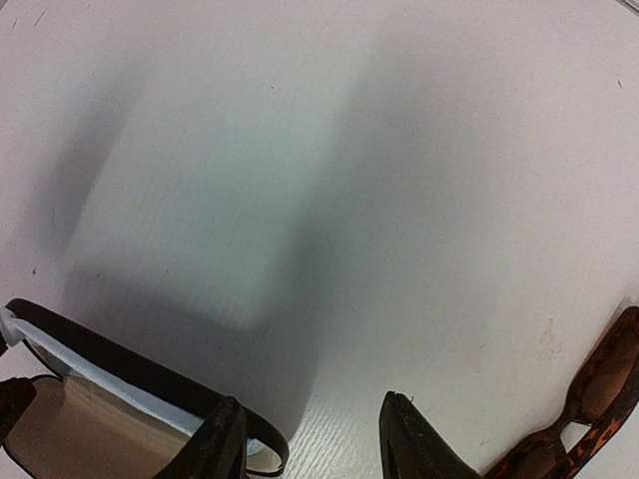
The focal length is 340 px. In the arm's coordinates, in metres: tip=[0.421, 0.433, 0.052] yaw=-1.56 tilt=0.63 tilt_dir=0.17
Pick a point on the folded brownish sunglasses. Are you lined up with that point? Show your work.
Folded brownish sunglasses: pixel (589, 409)
Where the gripper would land if lowered vertically: (328, 374)
Offset right in the picture ≈ 0.133 m
Offset up in the picture ≈ -0.031 m
Picture right, in the arm's axes = (cos(yaw), sin(yaw)) = (cos(-1.56), sin(-1.56)) = (0.011, -1.000)
Picture up, in the arm's axes = (-sin(yaw), cos(yaw)) = (1.000, 0.011)
Move = offset right × picture right + offset up × picture up = 0.133 × (0.011, -1.000) + (-0.031) × (1.000, 0.011) = (-0.030, -0.133) m
New position = tip + move = (0.421, 0.433) + (-0.030, -0.133) = (0.391, 0.300) m
Length of the move = √((-0.030)² + (-0.133)²) = 0.136 m
Lined up (within 0.02 m)? 0.136 ≥ 0.02, so no
